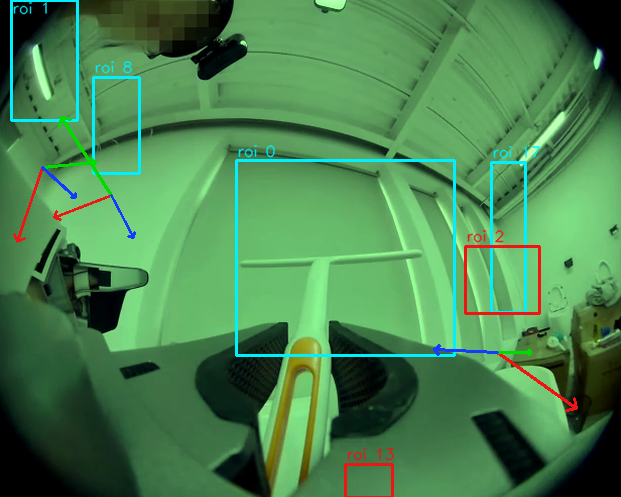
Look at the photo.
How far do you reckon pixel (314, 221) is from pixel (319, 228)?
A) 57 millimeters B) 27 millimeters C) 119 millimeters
A
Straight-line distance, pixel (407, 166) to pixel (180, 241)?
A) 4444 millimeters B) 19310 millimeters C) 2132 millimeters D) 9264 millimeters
C
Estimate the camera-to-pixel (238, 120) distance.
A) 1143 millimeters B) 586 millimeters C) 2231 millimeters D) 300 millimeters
A
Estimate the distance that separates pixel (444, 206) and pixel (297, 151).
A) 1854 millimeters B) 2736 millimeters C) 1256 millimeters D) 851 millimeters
A
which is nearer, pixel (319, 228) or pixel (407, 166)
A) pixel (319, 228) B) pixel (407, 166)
A
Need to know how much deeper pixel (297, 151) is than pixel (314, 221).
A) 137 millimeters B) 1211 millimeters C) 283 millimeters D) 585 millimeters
C
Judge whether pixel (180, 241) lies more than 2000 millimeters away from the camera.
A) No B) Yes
A
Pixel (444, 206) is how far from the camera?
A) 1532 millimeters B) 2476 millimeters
A
